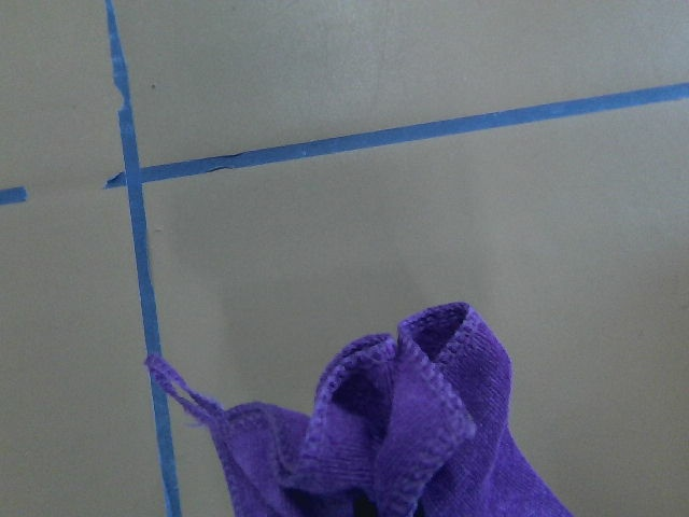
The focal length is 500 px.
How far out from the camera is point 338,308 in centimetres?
32.5

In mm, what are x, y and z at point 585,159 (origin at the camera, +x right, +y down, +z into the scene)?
(157, -64, 327)

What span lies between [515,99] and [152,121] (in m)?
0.24

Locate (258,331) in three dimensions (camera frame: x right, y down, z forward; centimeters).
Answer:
(-5.7, 4.9, 32.5)

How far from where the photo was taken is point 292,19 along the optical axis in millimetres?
333

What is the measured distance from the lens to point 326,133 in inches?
12.98

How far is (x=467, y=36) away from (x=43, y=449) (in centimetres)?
39.0

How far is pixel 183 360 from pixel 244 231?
93 millimetres

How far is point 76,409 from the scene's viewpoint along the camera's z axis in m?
0.32

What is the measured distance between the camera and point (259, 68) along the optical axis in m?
0.33

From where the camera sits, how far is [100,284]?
1.074ft

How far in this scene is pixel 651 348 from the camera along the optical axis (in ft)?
1.05

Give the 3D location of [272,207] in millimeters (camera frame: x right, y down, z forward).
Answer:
(-48, -33, 328)

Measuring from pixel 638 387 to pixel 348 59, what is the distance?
28.6 centimetres

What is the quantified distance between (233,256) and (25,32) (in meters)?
0.21

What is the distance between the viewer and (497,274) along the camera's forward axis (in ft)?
1.06

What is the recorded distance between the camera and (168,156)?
330 millimetres

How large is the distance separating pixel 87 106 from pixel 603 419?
39.6cm
